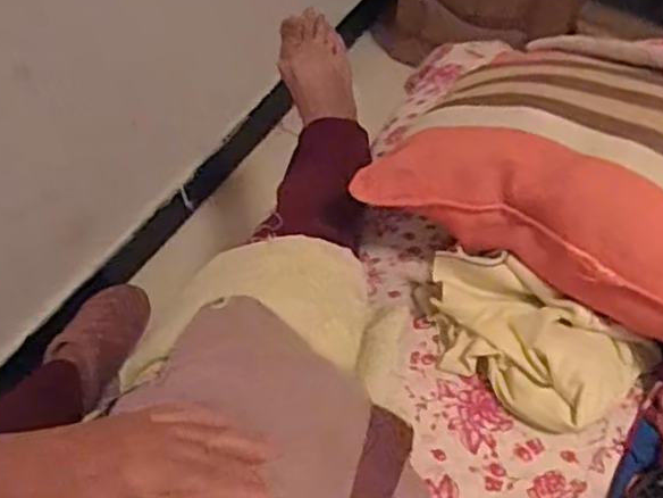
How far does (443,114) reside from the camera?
659 mm

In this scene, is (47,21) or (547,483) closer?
(547,483)

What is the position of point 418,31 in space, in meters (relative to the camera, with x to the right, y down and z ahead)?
(0.181, -0.452, 1.504)

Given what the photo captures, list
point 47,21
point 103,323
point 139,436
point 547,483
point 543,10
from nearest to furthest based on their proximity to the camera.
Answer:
point 139,436, point 547,483, point 47,21, point 103,323, point 543,10

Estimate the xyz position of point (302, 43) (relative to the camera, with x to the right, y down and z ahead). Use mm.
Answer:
(-35, -249, 883)

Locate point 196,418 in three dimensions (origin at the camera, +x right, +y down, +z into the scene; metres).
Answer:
(-0.078, 0.099, 0.426)

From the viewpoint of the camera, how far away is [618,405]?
607 mm

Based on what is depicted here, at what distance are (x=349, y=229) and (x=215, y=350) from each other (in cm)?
29.4

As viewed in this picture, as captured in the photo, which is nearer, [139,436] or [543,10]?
[139,436]

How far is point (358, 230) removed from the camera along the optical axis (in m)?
0.750

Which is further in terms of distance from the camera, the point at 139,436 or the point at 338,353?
the point at 338,353

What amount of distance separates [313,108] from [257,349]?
0.539 m

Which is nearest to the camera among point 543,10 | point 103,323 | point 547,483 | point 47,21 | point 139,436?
point 139,436

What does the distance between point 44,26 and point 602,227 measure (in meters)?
0.508

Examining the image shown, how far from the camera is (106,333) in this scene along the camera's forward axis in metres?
1.096

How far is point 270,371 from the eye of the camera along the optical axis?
477mm

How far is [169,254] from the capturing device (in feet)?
4.271

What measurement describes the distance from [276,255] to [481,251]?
18.5 cm

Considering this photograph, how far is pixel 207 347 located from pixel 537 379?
0.905 feet

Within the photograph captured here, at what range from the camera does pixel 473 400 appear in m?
0.622

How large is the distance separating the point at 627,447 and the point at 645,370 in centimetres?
7.5

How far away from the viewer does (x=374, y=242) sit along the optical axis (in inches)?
29.59

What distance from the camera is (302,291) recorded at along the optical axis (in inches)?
23.33
